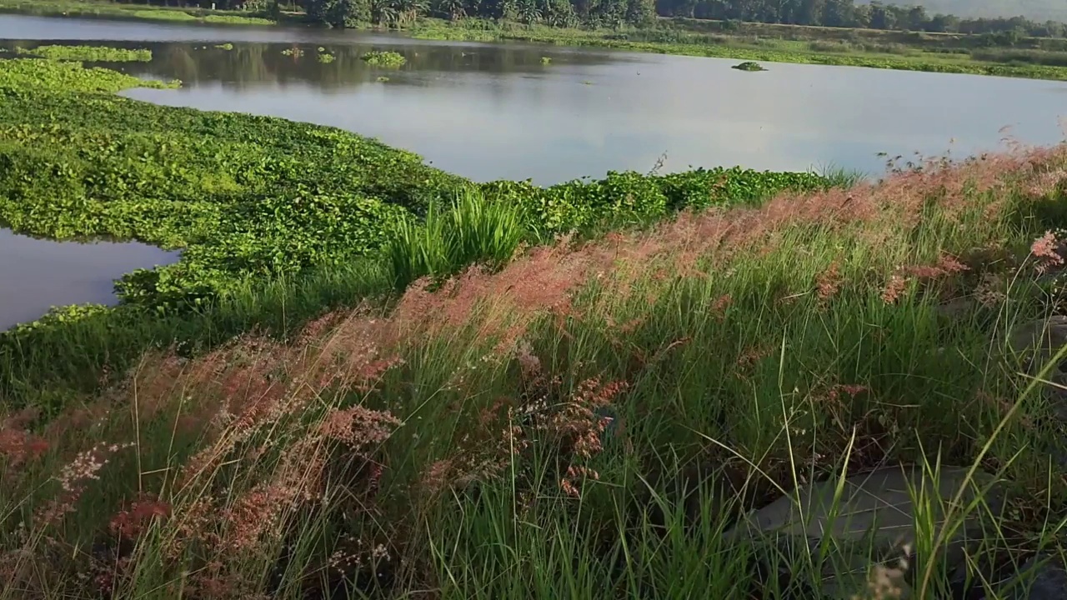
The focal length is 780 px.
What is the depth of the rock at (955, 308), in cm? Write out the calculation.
Edge pixels: (937, 312), (978, 303)
True span ≈ 15.7 cm
Span in pixels = √((978 - 937)² + (312 - 303)²) = 42 px
Distance = focal length · true span / span in pixels = 780 · 15.7 / 42 = 291.6 cm
